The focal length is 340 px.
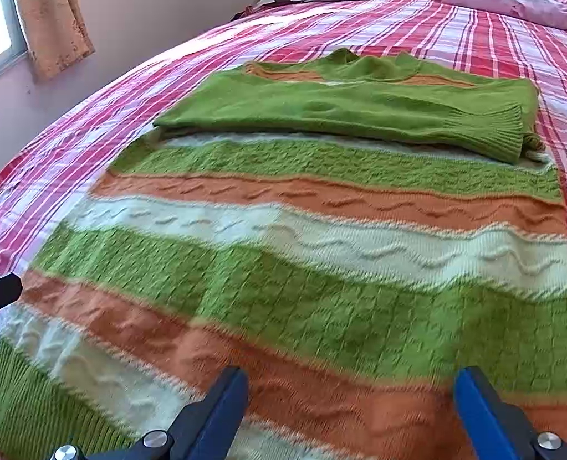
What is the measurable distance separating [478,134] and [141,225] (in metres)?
0.26

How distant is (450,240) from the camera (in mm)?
158

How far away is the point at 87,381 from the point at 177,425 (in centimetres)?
12.4

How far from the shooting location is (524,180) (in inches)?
7.04

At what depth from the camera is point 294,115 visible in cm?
28.4

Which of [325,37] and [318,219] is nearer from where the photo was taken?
[318,219]

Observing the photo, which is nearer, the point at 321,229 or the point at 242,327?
the point at 242,327

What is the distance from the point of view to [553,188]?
6.71 inches

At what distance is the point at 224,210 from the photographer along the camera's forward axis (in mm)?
221

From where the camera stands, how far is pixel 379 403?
0.362 ft

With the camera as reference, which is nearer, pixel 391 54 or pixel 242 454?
pixel 242 454

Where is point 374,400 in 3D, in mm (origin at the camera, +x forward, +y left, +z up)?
(112, -32, -64)

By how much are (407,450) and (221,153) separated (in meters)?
0.25

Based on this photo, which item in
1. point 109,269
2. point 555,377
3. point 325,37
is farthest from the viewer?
point 325,37

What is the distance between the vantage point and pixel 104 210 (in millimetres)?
280

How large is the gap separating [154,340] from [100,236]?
133 millimetres

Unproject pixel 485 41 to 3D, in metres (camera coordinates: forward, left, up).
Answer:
(0.522, -0.374, 0.403)

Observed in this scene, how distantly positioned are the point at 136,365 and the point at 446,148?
249mm

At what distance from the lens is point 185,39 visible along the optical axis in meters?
1.87

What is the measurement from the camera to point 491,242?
0.14 metres

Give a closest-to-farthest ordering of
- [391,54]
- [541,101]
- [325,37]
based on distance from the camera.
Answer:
[541,101] < [391,54] < [325,37]

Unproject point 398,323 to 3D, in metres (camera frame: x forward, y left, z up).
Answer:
(0.133, -0.048, -0.039)

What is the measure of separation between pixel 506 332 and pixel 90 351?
0.708ft
